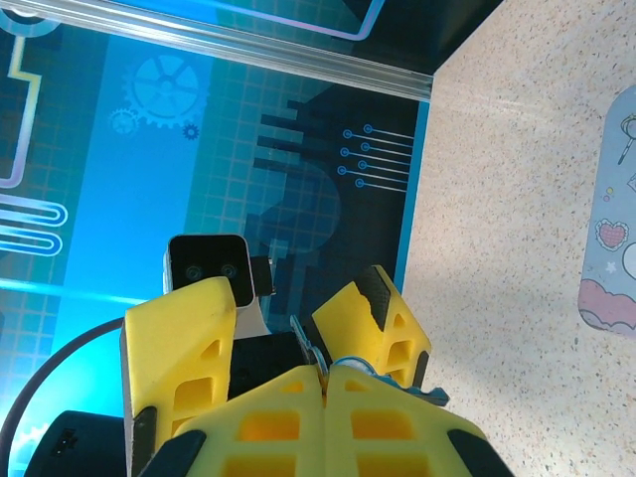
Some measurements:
Q1. Next: point <255, 318> or point <191, 197>, which is closer to the camera?
A1. point <255, 318>

Q2. How far into the scene is point <236, 384>, counting from the camera in m? Just the number.
A2. 0.173

Q3. What's the camera's distance to point <390, 127> in m? Just the number.
A3. 0.781

